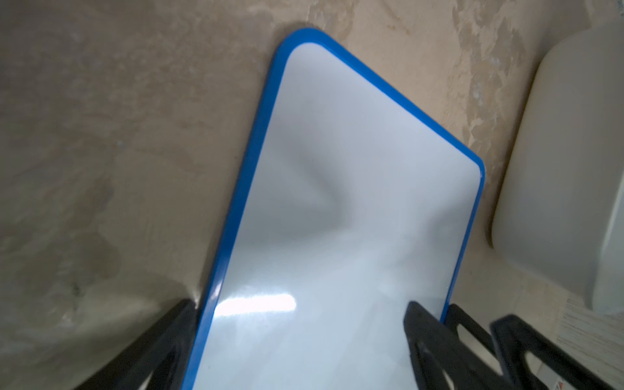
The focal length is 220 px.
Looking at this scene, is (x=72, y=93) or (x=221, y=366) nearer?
(x=72, y=93)

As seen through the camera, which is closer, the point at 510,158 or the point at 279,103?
the point at 279,103

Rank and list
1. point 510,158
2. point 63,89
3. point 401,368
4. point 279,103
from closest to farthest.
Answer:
point 63,89, point 279,103, point 401,368, point 510,158

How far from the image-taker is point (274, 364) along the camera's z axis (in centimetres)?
11.1

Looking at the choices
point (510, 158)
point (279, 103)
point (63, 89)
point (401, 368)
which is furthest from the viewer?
point (510, 158)

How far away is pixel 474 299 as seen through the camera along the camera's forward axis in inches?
8.17

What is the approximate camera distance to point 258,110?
90mm

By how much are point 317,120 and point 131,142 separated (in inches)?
2.84

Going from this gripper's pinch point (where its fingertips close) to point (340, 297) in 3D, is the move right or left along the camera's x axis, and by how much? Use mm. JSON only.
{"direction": "right", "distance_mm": 21}

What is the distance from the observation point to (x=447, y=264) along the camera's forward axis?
0.574ft

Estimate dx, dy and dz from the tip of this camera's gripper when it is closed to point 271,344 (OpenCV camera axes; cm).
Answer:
(-1.5, 2.2, 1.3)

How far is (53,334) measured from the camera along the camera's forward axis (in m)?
0.071

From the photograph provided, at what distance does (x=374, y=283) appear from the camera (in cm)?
13.6

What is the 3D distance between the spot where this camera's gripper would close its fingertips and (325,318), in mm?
34

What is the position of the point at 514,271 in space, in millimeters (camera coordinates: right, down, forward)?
(233, 84, 240)

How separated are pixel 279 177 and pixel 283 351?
0.276 ft

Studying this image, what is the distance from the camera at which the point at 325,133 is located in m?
0.105

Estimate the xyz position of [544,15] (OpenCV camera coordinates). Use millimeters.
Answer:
(209, -141, 189)

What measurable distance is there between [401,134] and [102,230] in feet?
0.472

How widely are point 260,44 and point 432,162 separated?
0.126 meters

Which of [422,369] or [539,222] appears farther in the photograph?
[539,222]

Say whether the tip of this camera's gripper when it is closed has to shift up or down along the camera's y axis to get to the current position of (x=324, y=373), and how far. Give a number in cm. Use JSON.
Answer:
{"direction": "down", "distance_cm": 5.2}

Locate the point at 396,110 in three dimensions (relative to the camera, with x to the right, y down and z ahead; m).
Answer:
(0.053, -0.042, 0.125)

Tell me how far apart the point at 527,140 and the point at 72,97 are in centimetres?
31.3

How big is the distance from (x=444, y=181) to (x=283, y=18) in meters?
0.143

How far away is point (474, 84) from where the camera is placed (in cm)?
15.8

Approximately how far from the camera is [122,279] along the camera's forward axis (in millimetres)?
77
